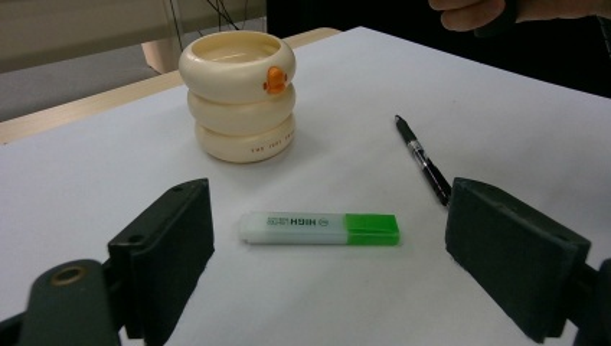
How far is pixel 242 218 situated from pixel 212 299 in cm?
6.1

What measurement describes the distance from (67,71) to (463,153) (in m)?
2.495

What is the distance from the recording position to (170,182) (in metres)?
0.284

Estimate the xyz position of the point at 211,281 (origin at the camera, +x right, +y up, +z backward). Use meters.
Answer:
(-0.064, -0.074, -0.212)

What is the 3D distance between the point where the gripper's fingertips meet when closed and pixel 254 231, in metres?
0.132

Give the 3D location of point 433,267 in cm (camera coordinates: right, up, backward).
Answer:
(9.2, -6.8, -22.5)

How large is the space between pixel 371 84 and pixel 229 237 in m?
0.311

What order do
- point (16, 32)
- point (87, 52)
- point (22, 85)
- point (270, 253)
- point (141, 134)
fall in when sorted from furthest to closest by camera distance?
1. point (22, 85)
2. point (87, 52)
3. point (16, 32)
4. point (141, 134)
5. point (270, 253)

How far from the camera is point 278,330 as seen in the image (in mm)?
189

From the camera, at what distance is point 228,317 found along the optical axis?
194 mm

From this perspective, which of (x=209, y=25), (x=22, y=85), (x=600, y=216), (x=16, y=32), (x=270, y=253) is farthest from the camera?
(x=22, y=85)

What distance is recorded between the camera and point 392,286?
21.4 centimetres

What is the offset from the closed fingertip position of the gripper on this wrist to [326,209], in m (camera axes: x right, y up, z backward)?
(0.008, -0.023, -0.151)

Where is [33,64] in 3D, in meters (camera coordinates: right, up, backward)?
(-1.134, 0.456, -1.297)

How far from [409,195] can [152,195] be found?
0.746 feet

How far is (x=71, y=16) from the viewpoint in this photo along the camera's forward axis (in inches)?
51.12

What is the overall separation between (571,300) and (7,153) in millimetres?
433

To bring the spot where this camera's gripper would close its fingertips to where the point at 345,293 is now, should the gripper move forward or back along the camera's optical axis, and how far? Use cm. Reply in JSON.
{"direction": "forward", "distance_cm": 9.6}

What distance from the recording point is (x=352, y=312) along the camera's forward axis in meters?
0.199

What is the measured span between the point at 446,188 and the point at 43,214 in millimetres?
338

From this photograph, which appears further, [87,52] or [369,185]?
[87,52]

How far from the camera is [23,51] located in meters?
1.255

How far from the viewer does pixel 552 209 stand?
27.1cm

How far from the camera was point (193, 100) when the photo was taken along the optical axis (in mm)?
274

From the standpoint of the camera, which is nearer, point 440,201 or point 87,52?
point 440,201

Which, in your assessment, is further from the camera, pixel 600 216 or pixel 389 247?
pixel 600 216

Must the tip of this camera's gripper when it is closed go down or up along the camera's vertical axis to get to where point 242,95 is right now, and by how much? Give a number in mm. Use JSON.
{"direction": "up", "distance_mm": 70}
